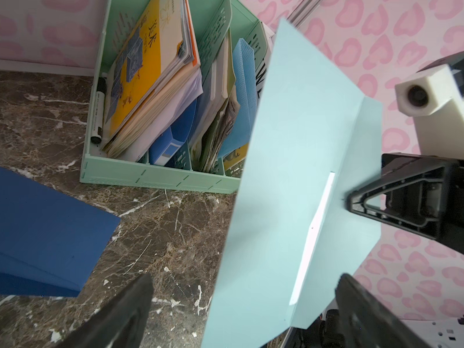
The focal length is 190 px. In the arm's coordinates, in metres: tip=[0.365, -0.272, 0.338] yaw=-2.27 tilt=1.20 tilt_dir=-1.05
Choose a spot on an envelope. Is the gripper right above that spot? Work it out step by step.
Envelope: at (273, 195)
Spot straight below the gripper: (103, 305)
Gap right in the picture: about 0.014 m
Gap up in the picture: about 0.046 m
Picture right, in the arm's axes = (cos(yaw), sin(yaw)) = (cos(-2.27), sin(-2.27)) = (-0.644, -0.765)
Picture up, in the arm's axes = (-sin(yaw), cos(yaw)) = (0.765, -0.644)
Move = gap right * picture right + gap up * picture up = 0.014 * (-0.644, -0.765) + 0.046 * (0.765, -0.644) = (0.026, -0.040) m
Goal = tip + move = (0.365, -0.272) + (0.026, -0.040) = (0.391, -0.312) m
Length of the move = sqrt(0.026^2 + (-0.040)^2) = 0.048 m
Lined up (within 0.02 m)? 0.048 >= 0.02, so no
